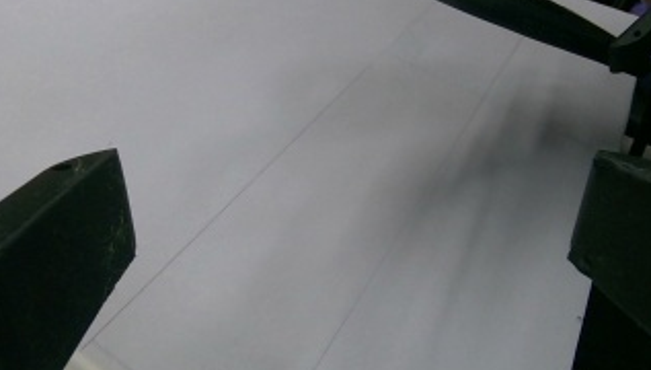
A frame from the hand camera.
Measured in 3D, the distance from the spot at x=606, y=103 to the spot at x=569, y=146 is 8.1 cm.
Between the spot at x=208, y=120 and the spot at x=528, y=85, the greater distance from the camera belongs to the spot at x=528, y=85.
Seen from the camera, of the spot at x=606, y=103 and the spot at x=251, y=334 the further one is the spot at x=606, y=103.
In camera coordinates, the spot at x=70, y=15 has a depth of 36.5 cm.
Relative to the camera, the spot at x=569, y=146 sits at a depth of 34.0 cm.
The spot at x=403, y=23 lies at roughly 42.3 cm from the camera.
